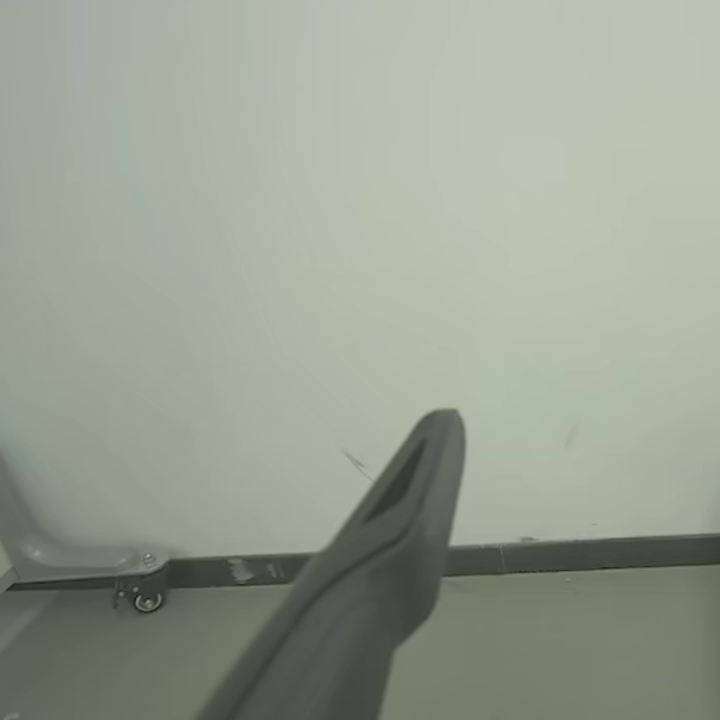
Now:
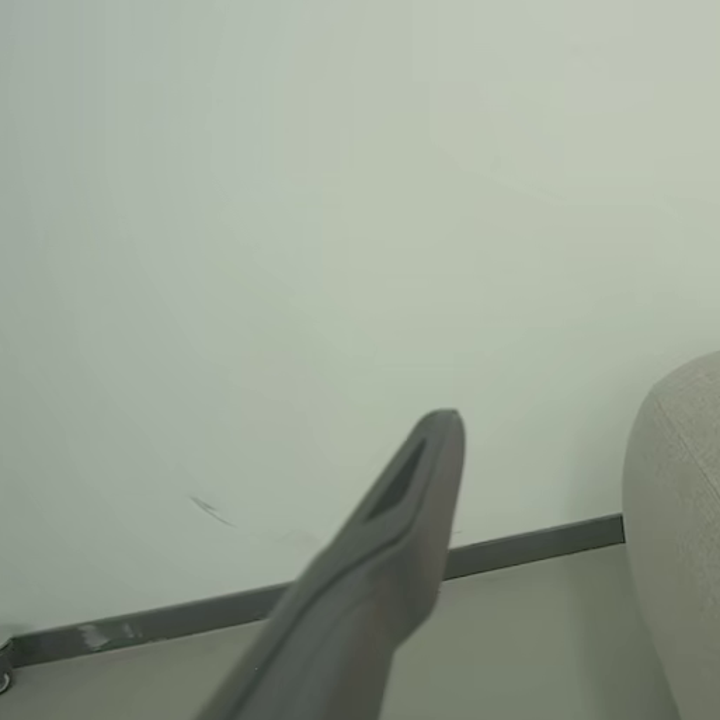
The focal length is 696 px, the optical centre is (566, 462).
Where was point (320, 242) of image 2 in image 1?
[504, 212]
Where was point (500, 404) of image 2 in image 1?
[661, 399]
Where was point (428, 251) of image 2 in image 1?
[613, 232]
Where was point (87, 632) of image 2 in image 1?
[235, 565]
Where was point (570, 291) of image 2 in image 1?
out of view
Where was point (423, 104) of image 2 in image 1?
[631, 74]
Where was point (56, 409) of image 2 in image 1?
[234, 352]
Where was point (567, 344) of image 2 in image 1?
out of view
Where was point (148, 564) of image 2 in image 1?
[297, 511]
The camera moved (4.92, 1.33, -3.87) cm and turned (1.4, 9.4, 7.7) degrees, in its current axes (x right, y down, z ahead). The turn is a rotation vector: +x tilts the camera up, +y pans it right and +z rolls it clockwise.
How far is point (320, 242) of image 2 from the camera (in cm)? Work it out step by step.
Match in image 1: (504, 212)
Lens distortion: small
With the camera's turn undone = (504, 212) rotated by (-1.4, -9.4, -7.7) degrees = (354, 242)
Disparity in x = 354 - 320 = 34 px
Pixels from centre = 354 - 566 = -212 px
Depth = (focal length * move right - pixels from centre * move ahead) / disparity = (696 * 4.92 - (-212) * (-3.87)) / 34 = (3424.32 - 820.44) / 34 = 2603.88 / 34 = 76.6 cm
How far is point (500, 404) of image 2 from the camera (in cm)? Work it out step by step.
Match in image 1: (661, 399)
Lens distortion: small
With the camera's turn undone = (661, 399) rotated by (-1.4, -9.4, -7.7) degrees = (538, 412)
Disparity in x = 538 - 500 = 38 px
Pixels from centre = 538 - 566 = -28 px
Depth = (focal length * move right - pixels from centre * move ahead) / disparity = (696 * 4.92 - (-28) * (-3.87)) / 38 = (3424.32 - 108.36) / 38 = 3315.96 / 38 = 87.3 cm
